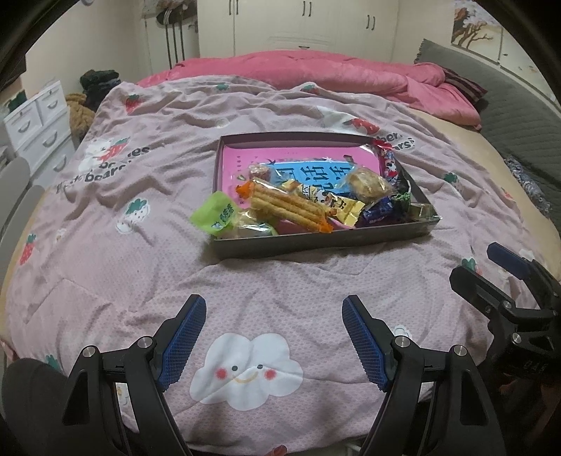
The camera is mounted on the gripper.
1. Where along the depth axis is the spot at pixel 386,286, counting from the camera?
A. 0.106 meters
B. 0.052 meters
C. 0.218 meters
C
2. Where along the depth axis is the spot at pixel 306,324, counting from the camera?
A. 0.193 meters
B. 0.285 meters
A
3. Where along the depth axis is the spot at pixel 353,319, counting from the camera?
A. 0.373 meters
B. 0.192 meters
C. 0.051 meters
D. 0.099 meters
D
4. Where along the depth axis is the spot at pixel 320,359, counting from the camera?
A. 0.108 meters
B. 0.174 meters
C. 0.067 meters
B
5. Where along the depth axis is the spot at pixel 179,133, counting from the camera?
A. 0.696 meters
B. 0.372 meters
B
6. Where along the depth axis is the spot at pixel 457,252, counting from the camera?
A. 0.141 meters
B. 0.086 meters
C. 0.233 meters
C
